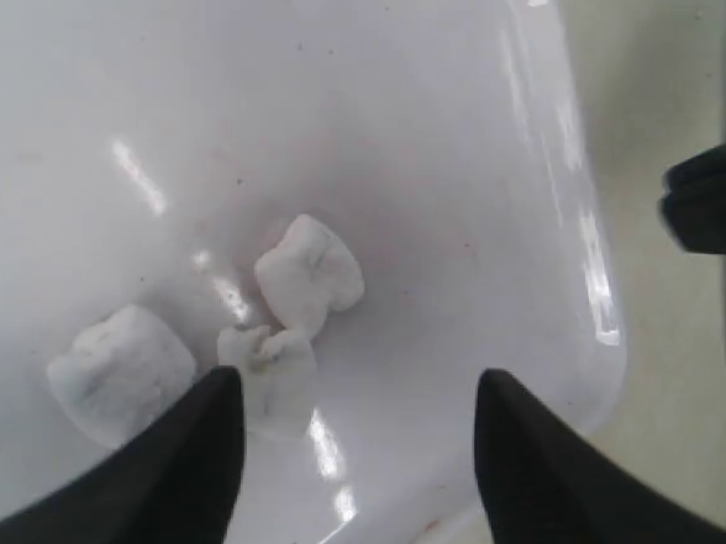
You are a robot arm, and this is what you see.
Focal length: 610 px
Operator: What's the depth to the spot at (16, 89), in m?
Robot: It's 0.128 m away.
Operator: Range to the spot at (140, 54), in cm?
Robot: About 14.3 cm.
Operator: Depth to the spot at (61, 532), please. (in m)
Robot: The camera is 0.066 m from the spot at (61, 532).
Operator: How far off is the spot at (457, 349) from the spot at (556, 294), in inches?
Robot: Just about 2.3 in.
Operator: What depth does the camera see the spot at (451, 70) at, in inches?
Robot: 8.3 in.
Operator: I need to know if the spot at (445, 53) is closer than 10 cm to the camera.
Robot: no
